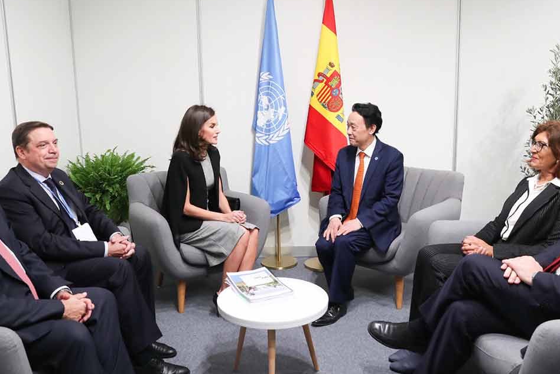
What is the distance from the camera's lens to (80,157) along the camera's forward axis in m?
4.34

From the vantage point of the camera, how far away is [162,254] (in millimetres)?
3221

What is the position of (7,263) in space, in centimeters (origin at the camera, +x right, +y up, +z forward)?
(-116, -33, 205)

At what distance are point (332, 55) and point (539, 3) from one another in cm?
184

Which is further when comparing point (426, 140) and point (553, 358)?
point (426, 140)

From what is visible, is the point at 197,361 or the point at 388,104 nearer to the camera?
the point at 197,361

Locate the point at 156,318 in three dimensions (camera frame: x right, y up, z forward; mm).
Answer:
(-870, -931, 3389)

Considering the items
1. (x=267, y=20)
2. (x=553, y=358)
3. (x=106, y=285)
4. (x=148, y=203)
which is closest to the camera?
(x=553, y=358)

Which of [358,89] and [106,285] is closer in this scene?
[106,285]

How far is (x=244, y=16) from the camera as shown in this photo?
431 centimetres

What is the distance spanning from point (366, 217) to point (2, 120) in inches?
101

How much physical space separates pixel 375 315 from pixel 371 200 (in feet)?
2.72

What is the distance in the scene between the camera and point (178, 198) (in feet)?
10.8

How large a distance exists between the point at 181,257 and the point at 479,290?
6.41ft

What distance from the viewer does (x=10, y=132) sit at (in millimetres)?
3293

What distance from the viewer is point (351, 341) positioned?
3003 millimetres

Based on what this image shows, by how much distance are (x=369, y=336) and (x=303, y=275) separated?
1138mm

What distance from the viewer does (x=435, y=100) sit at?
4.45 metres

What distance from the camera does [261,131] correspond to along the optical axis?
426 cm

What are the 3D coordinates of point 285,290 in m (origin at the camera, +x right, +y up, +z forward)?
(0.03, -0.54, 2.49)

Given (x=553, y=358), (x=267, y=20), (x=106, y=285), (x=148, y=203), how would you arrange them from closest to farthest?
(x=553, y=358), (x=106, y=285), (x=148, y=203), (x=267, y=20)

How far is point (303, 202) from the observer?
15.1 ft

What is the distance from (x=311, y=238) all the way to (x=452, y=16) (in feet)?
8.02
